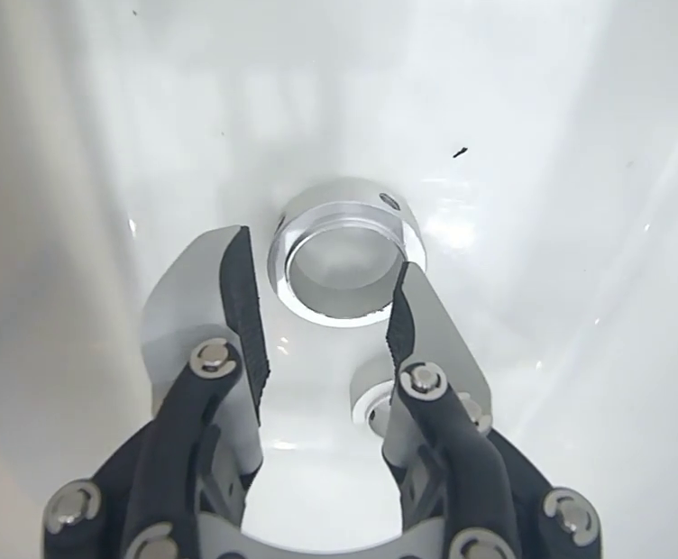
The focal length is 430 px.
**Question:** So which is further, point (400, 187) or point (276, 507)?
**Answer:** point (276, 507)

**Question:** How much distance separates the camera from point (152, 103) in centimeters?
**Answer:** 11.5 cm

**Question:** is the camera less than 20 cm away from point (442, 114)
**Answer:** yes

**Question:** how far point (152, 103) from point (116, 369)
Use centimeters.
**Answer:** 10.5 cm

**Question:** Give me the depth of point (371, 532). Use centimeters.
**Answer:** 28.2 cm

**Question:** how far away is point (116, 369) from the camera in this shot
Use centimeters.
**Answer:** 16.6 cm

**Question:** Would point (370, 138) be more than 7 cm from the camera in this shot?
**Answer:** yes

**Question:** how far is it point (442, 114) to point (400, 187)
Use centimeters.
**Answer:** 2.4 cm

